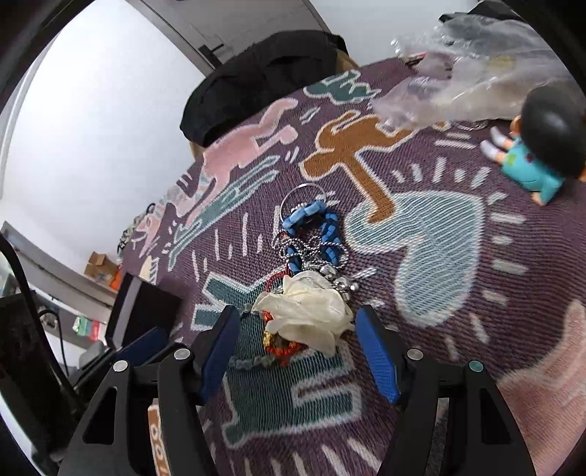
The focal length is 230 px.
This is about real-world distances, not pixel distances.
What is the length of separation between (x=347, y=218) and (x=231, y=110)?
18.80 inches

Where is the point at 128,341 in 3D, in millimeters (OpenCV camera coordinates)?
(-190, 101, 188)

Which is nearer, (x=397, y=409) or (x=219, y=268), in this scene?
(x=397, y=409)

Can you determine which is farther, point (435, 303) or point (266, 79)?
point (266, 79)

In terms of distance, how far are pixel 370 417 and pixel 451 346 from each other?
0.06m

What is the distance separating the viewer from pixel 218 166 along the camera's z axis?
0.37m

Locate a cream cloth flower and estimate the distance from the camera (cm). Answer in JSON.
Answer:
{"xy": [306, 311], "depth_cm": 12.7}

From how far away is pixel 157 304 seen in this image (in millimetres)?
223

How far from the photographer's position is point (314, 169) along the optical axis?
0.774 feet

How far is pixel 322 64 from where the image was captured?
0.38 m

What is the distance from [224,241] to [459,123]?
30.1cm

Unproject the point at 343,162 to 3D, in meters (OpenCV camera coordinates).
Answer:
(0.048, -0.092, 0.217)

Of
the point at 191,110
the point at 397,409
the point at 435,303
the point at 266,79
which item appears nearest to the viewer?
the point at 397,409

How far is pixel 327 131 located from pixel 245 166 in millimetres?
140

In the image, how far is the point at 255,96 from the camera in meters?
0.47

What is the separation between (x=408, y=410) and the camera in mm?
47

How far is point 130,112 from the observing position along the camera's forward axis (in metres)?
1.03

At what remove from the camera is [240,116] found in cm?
48.2
